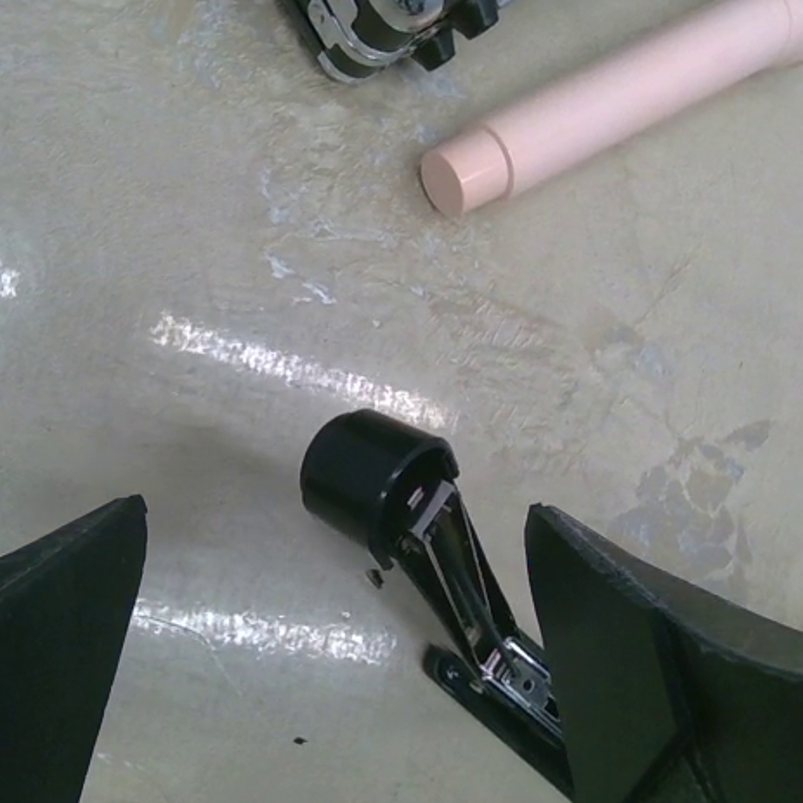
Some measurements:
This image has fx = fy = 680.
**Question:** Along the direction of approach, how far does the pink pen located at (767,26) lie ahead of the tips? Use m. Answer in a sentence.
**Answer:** Counting only the direction the gripper points, the pink pen located at (767,26) is ahead of the jaw tips by 0.216 m.

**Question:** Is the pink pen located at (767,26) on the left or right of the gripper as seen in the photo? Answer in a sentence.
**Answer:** The side of the gripper that the pink pen located at (767,26) is on is the right.

